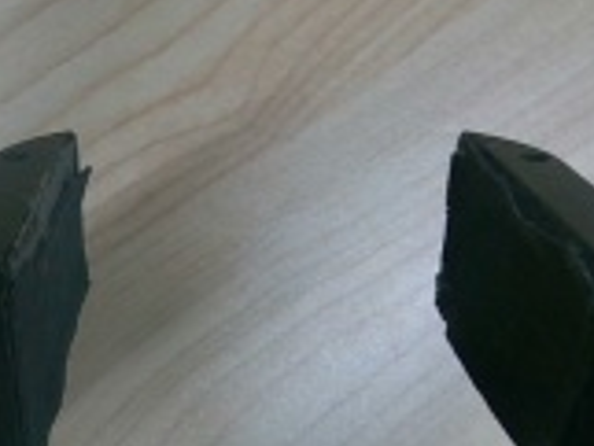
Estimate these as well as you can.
Query: How far is the point at (415, 160) from where the picture was taken? Answer in mm. No need to be exact.
Result: 170
Query: How far is the point at (12, 200) from where the picture was taken? Answer in mm. No need to be exact.
Result: 90
Query: How far is the point at (407, 27) from where the picture was taken? Answer in mm. No need to be exact.
Result: 172
Query: How far is the point at (223, 193) from where the picture was taken? Answer in mm. No need to be exact.
Result: 159
Query: How far is the point at (592, 318) from where the picture was taken? Answer in mm. No need to be exact.
Result: 80
Query: How far is the point at (315, 186) from where the picture was taken? Answer in mm. No need to be exact.
Result: 164
Query: How far back from the lens is the point at (256, 82)? Answer in mm. No need to be exact.
Result: 162
